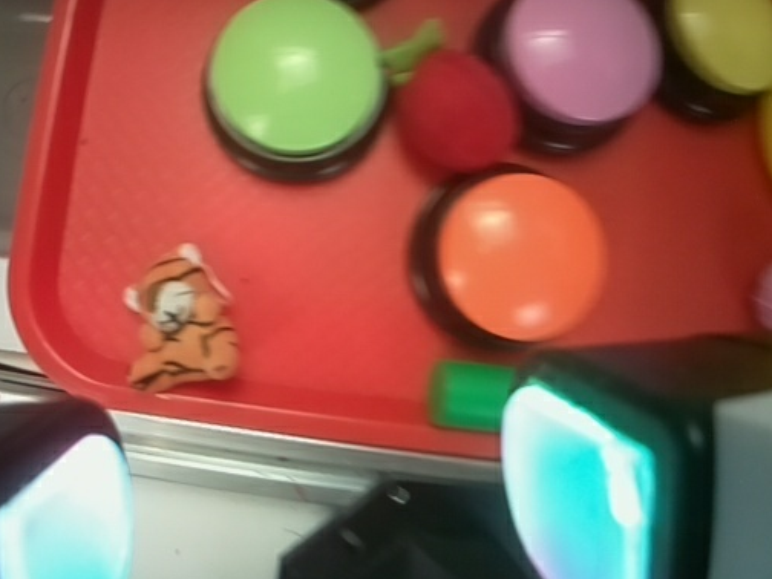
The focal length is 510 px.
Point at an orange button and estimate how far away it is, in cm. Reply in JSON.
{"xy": [523, 248], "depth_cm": 22.6}
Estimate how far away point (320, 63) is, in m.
0.223
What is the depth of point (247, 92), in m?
0.223
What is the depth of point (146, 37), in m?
0.254
